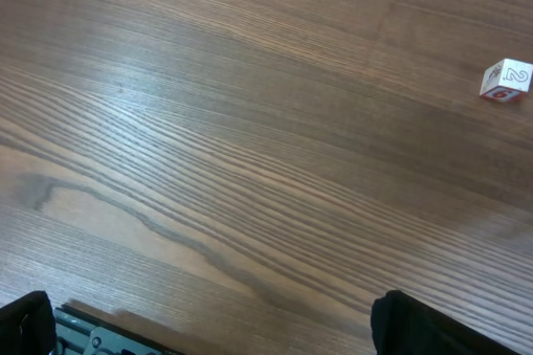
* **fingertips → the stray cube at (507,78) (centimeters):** 41
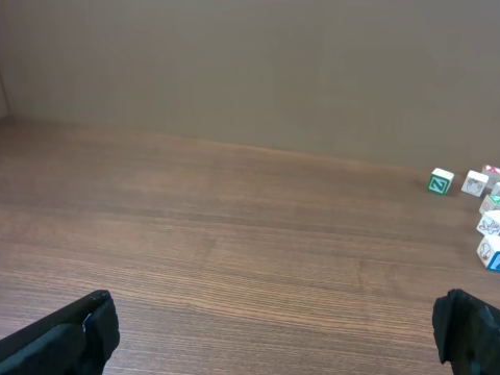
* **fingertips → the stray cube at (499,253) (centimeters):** 38
